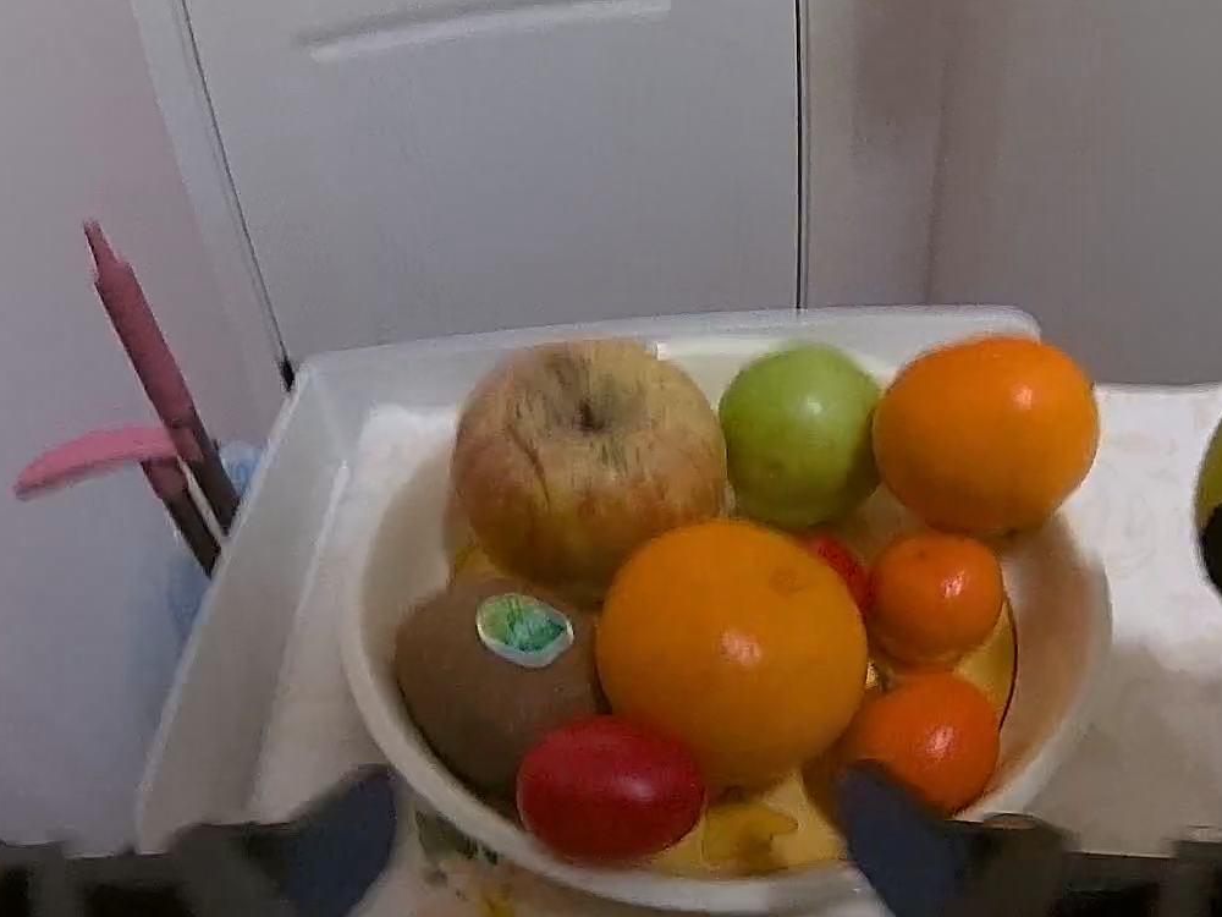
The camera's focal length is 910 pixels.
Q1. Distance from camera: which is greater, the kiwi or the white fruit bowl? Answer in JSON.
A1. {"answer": "white fruit bowl"}

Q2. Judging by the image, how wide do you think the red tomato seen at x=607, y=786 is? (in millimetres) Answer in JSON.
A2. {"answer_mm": 34}

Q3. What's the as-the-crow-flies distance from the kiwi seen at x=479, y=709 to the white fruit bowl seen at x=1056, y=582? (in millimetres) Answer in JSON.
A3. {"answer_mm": 152}

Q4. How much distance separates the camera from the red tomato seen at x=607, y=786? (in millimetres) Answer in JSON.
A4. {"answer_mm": 160}

